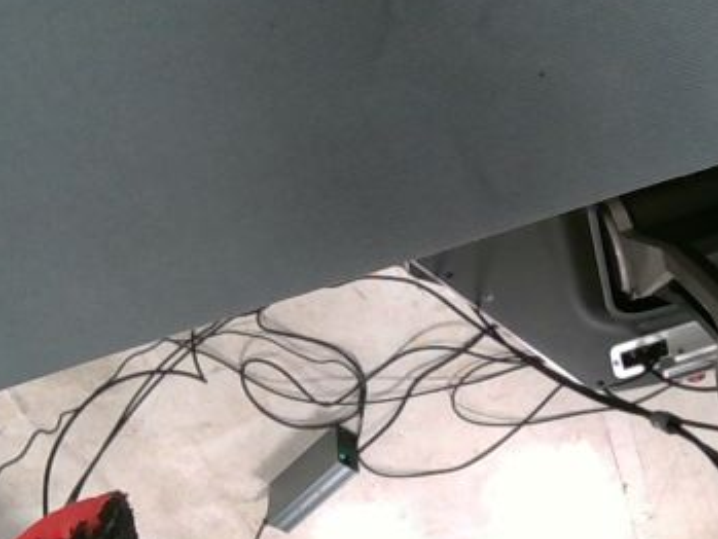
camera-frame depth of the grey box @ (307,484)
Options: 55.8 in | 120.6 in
55.8 in
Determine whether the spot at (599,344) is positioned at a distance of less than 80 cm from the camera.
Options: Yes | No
No
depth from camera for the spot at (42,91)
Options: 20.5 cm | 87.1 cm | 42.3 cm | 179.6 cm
20.5 cm
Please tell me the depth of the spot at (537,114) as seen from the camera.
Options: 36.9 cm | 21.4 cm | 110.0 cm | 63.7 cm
21.4 cm
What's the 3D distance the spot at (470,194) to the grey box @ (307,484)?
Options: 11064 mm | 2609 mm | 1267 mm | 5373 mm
1267 mm
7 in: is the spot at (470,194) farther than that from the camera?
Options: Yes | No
Yes
